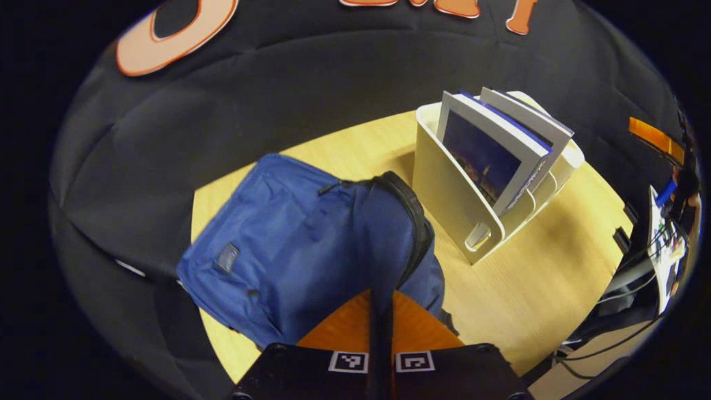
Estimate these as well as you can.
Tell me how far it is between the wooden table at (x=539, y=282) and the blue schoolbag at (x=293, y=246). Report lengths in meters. 0.448 m.
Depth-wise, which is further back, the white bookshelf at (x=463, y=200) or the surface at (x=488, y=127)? The white bookshelf at (x=463, y=200).
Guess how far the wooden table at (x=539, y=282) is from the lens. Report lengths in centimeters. 27.6 cm.
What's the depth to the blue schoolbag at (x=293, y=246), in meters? 0.300 m.
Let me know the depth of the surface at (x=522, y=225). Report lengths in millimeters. 288 mm.
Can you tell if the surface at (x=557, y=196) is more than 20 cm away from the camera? Yes.
